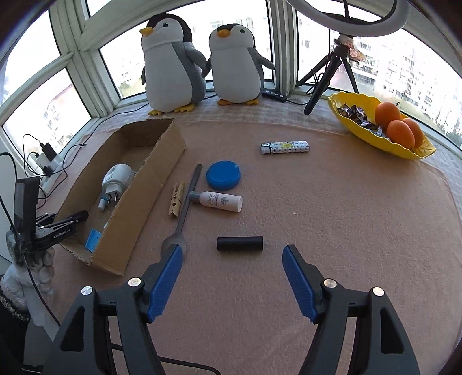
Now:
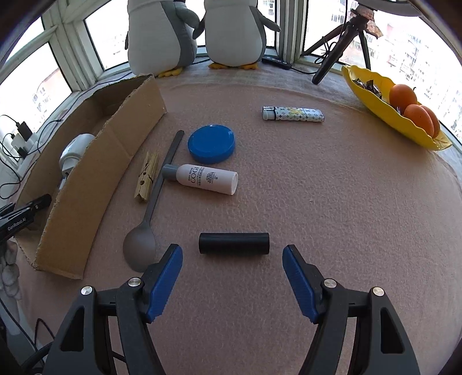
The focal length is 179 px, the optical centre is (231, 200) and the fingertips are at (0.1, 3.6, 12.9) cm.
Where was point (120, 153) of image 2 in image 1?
[155, 182]
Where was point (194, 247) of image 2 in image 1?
[213, 248]
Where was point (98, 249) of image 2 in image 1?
[138, 252]
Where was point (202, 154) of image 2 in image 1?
[216, 183]
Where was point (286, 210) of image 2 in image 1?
[276, 221]
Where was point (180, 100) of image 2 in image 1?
[196, 137]
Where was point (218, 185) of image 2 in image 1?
[229, 206]
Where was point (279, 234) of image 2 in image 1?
[271, 238]
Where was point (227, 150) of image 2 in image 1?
[235, 180]
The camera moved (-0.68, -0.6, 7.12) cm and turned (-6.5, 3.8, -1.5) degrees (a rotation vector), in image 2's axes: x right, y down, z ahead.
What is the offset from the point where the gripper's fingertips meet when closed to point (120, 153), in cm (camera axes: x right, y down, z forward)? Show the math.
In image 1: (155, 182)
Lens distortion: too large to triangulate
Estimated depth ≈ 16.1 cm
Right of the camera ≈ -12.1 cm
Down from the camera ≈ -5.1 cm
From the fingertips = (right, down, depth) - fingertips = (-12.1, -5.1, 16.1) - (0.1, 3.6, 12.9) = (-12.2, -8.7, 3.2) cm
Between the fingers? no
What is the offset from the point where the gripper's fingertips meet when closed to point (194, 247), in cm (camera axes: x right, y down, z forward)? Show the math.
In image 1: (213, 248)
Lens distortion: small
With the camera's turn undone = (213, 248) rotated by (6.5, -3.8, 1.5) degrees = (200, 226)
Disparity in y = 226 - 247 = -21 px
Pixels from centre = 226 - 200 = 26 px
Depth = (focal length · move down - pixels from centre · move ahead) / disparity = (179 · (-0.6) - 26 · 7.12) / (-21) = (-107.4 - 185.12) / (-21) = -292.52 / (-21) = 13.9 cm
Right of the camera ≈ -3.0 cm
Down from the camera ≈ 3.8 cm
From the fingertips = (right, down, depth) - fingertips = (-3.0, 3.8, 13.9) - (0.1, 3.6, 12.9) = (-3.1, 0.2, 1.0) cm
Between the fingers? maybe
